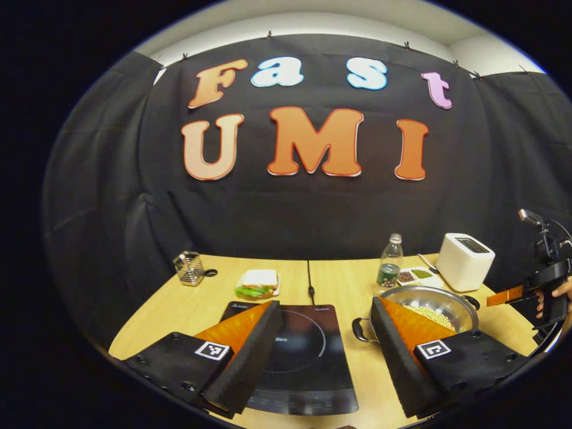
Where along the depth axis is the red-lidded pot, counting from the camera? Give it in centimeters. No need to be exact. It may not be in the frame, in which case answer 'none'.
none
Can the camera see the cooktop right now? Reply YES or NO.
YES
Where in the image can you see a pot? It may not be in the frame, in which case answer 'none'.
(435, 298)
